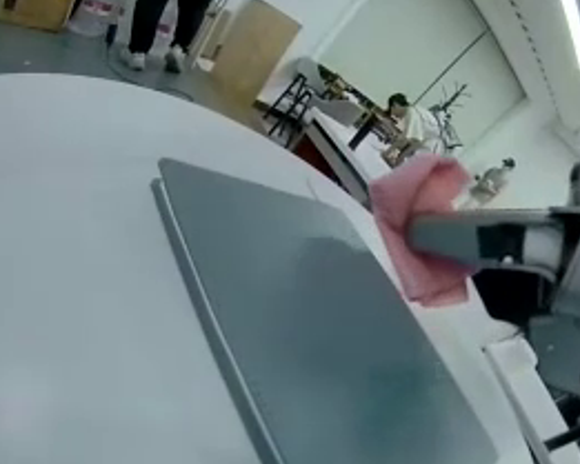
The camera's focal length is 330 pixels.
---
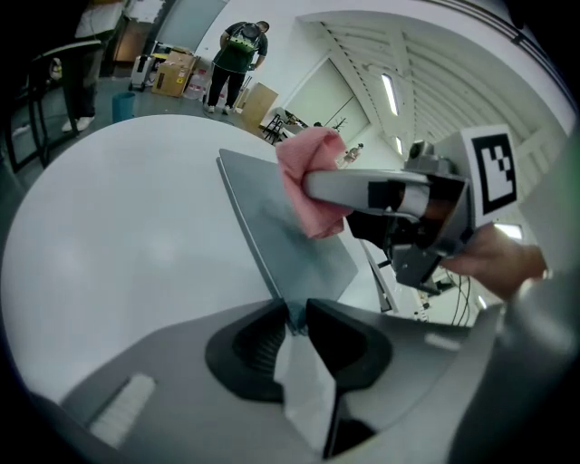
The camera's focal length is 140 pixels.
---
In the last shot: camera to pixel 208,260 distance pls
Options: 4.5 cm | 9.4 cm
9.4 cm
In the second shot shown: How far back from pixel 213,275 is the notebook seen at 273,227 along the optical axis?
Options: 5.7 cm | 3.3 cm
5.7 cm
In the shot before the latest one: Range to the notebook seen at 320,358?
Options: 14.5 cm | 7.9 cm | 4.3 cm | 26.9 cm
14.5 cm
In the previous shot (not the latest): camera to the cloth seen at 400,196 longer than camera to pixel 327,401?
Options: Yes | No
Yes
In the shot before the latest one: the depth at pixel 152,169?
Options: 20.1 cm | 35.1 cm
20.1 cm
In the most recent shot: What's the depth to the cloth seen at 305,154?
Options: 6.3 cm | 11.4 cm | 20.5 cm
11.4 cm
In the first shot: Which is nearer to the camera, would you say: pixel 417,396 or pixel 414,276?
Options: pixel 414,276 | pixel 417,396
pixel 417,396
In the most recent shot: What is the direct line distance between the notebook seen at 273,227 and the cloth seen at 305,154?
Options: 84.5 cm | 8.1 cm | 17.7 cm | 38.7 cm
8.1 cm
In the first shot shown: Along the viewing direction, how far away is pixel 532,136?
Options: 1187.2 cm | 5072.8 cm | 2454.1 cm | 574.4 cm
574.4 cm
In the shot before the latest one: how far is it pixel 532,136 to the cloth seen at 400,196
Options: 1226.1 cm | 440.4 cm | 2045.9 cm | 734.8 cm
734.8 cm
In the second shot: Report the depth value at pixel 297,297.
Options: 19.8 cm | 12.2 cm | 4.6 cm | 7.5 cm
12.2 cm
